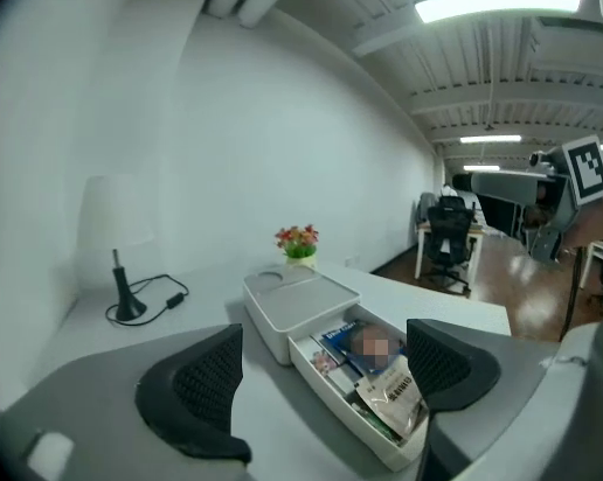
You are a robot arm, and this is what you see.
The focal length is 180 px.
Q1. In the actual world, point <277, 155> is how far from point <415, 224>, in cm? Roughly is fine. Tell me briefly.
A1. Straight-line distance, point <277, 155> to point <415, 224>: 332 cm.

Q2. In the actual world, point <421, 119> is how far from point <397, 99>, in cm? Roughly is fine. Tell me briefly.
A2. Straight-line distance, point <421, 119> to point <397, 99>: 133 cm.

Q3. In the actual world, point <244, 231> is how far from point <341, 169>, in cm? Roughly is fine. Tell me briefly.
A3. Straight-line distance, point <244, 231> to point <341, 169>: 105 cm.

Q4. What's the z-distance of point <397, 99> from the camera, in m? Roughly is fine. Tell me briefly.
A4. The camera is separated from point <397, 99> by 1.94 m.

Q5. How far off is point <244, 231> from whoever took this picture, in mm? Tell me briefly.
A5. In camera coordinates, point <244, 231> has a depth of 1106 mm.

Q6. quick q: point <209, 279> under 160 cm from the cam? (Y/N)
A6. Y

